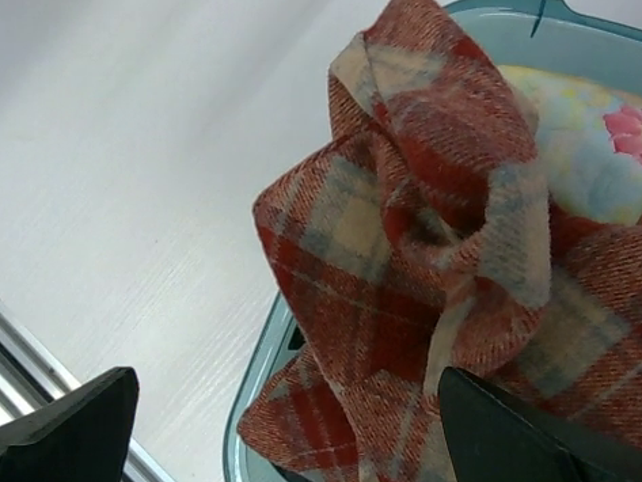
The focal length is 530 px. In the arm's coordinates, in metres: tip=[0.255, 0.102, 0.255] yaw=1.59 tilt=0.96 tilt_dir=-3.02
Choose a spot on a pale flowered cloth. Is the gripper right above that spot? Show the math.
Pale flowered cloth: at (627, 141)
Where the gripper would land: (321, 369)
Offset right in the picture ≈ 0.140 m
Offset up in the picture ≈ 0.101 m
Picture right, in the arm's axes = (cos(yaw), sin(yaw)) = (cos(1.59), sin(1.59)) = (-0.019, 1.000)
Picture up, in the arm's axes = (-sin(yaw), cos(yaw)) = (-1.000, -0.019)
Move = offset right * picture right + offset up * picture up = 0.140 * (-0.019, 1.000) + 0.101 * (-1.000, -0.019) = (-0.104, 0.138) m
Goal = tip + move = (0.255, 0.102) + (-0.104, 0.138) = (0.151, 0.240) m
Length of the move = sqrt((-0.104)^2 + 0.138^2) = 0.173 m
Lined up (within 0.02 m)? 0.173 >= 0.02, so no
